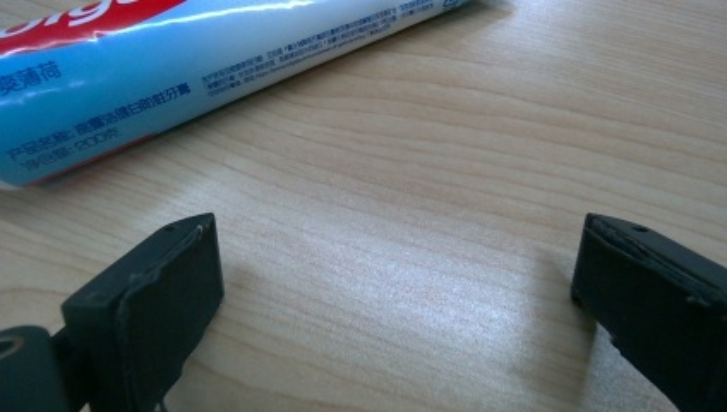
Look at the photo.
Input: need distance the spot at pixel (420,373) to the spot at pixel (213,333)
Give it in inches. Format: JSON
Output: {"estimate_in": 2.1}
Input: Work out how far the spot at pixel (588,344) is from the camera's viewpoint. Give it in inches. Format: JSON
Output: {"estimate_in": 3.7}
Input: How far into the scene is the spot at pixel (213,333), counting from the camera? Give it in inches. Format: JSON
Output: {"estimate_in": 3.7}
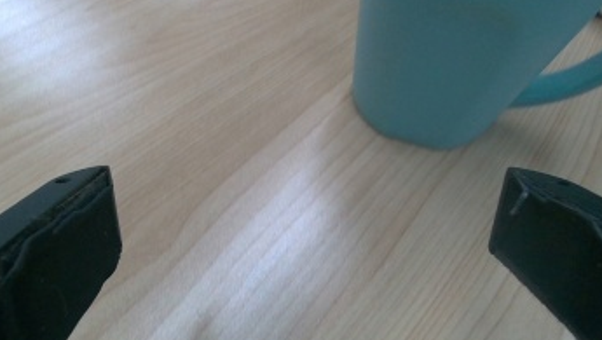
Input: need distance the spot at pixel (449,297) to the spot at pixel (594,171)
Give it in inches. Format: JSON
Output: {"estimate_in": 4.0}
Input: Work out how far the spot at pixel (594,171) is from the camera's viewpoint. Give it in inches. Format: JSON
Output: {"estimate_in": 7.3}
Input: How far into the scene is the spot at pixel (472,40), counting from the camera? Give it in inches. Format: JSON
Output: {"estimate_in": 5.2}
